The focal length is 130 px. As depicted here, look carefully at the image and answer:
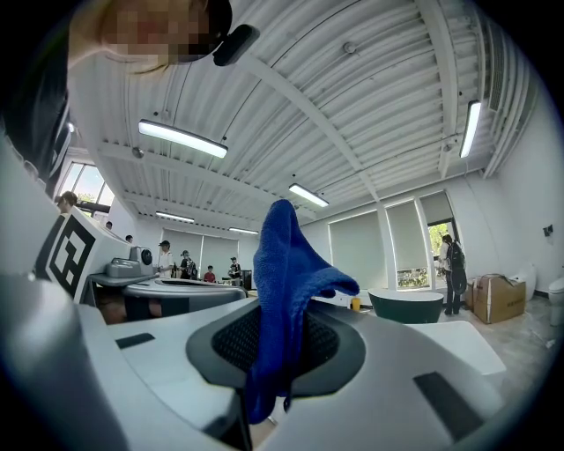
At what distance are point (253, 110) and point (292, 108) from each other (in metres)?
0.466

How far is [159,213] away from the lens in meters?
3.065

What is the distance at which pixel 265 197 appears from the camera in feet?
9.730

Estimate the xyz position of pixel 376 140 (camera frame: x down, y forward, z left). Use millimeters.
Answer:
(-1418, 1535, -1503)

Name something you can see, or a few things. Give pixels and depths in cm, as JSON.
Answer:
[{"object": "cloth", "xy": [285, 282], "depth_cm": 9.6}]

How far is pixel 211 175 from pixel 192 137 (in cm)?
105.5

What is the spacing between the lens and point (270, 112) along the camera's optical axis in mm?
1301

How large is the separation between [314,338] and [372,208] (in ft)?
13.408

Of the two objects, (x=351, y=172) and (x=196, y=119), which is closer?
(x=196, y=119)

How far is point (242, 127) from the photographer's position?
4.867ft

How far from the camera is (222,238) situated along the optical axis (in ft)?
15.894

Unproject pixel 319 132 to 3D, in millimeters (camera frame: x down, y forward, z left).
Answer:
(-1401, 1566, -568)

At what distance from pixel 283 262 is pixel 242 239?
5.246 m

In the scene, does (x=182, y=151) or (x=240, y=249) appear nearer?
(x=182, y=151)

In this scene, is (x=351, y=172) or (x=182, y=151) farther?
(x=351, y=172)

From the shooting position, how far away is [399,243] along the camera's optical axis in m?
2.615

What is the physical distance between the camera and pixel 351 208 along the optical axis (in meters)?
3.420

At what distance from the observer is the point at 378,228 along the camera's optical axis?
10.070 feet
